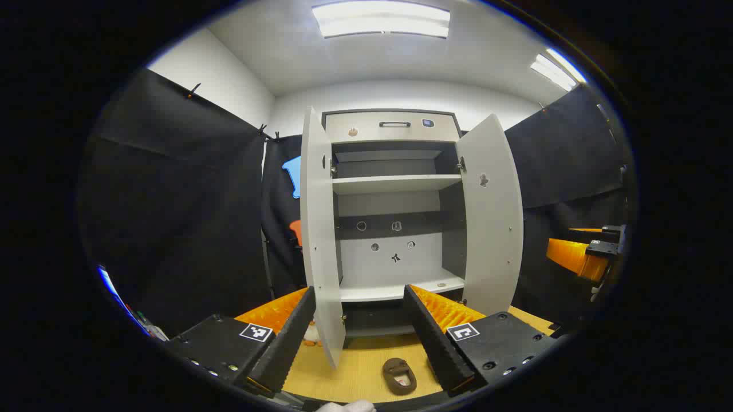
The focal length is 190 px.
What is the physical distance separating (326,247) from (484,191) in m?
0.476

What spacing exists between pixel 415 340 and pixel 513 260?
566mm

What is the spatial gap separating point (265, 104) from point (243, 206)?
127.3 cm

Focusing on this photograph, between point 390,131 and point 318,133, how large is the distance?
0.280 metres

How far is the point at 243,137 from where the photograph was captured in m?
0.776

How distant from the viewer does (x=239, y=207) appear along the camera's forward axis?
78.8 centimetres

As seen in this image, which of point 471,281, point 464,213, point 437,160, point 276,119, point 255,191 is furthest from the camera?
point 276,119

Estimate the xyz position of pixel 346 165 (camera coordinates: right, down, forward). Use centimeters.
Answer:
(-9.2, -22.2, 81.4)

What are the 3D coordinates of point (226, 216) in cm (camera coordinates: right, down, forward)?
(-67.5, 4.6, 69.8)

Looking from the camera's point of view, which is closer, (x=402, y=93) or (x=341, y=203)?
(x=341, y=203)

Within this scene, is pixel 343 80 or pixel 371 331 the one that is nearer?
pixel 371 331

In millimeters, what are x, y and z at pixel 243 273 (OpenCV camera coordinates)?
(-647, 394, 753)

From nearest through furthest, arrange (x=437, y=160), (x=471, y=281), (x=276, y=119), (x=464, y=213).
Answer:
(x=471, y=281) < (x=464, y=213) < (x=437, y=160) < (x=276, y=119)

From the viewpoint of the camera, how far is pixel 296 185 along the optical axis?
104.9cm

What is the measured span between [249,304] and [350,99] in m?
2.087

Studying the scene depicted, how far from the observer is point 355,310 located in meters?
0.714

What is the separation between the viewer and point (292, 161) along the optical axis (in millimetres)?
1054

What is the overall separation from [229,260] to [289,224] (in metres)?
0.429

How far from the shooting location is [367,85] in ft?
5.200

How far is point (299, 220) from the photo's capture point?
1.018m

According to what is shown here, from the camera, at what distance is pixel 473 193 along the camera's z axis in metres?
0.524

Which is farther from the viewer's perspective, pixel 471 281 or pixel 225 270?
pixel 225 270

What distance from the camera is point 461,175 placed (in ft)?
1.939
